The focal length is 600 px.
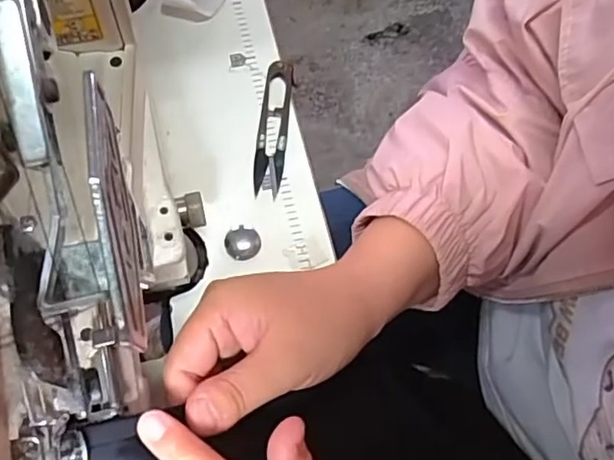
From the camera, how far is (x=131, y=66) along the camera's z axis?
0.999 ft

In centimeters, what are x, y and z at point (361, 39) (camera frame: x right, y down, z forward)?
(12.9, -46.0, 144.7)

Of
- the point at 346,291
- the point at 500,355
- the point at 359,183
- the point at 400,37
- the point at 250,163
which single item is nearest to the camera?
the point at 346,291

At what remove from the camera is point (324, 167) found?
133.4 centimetres

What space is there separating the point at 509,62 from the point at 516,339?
0.659 feet

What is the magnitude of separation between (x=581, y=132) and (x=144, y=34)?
0.310 metres

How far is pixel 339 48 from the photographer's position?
145.6 cm

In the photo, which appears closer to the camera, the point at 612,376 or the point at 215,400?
the point at 215,400

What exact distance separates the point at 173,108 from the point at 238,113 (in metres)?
0.049

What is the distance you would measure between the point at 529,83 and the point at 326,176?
957 millimetres

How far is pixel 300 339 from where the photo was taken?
29.2 cm

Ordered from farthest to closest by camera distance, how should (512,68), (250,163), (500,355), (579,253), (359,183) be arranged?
(359,183) → (500,355) → (250,163) → (512,68) → (579,253)

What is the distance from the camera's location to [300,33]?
1.458 meters

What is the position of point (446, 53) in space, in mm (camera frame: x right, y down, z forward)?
(328, -422, 1449)

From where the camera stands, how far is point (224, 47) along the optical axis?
452mm

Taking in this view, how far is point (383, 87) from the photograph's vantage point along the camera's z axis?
1409 millimetres

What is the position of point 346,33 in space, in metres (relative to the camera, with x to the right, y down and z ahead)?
(0.094, -0.484, 1.472)

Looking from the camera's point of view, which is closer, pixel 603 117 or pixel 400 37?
pixel 603 117

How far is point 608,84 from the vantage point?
0.307 metres

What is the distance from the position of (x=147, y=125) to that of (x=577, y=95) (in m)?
0.234

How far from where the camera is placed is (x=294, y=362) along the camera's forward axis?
0.288m

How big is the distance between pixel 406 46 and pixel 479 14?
1096 millimetres

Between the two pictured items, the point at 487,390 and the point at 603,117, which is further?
the point at 487,390
